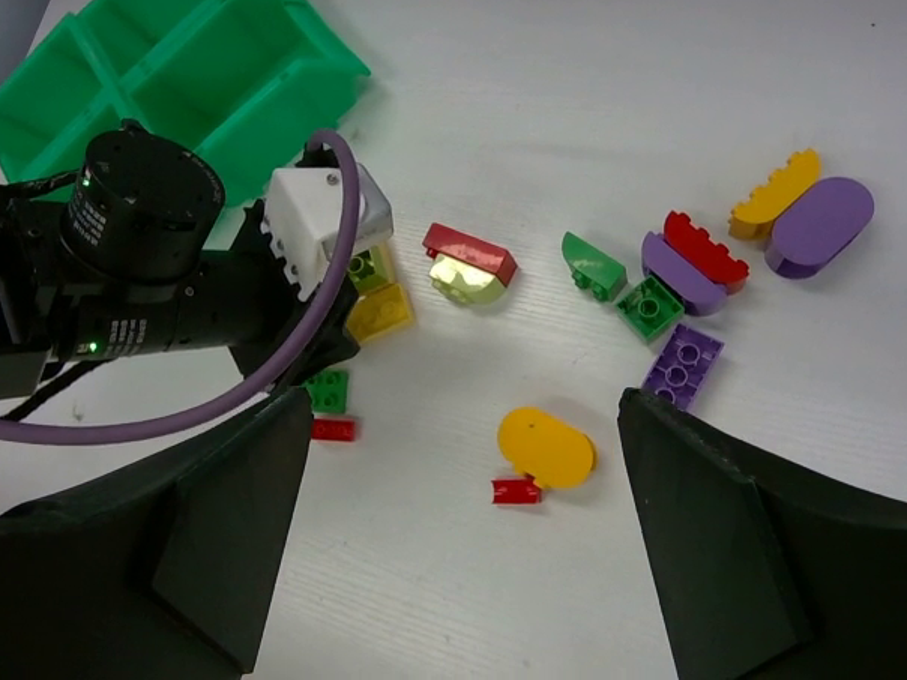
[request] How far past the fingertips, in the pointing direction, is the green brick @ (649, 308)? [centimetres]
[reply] 18.1
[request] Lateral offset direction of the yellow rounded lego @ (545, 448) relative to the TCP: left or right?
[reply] right
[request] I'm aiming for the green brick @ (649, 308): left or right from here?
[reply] right
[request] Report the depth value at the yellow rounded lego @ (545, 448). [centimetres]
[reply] 37.0
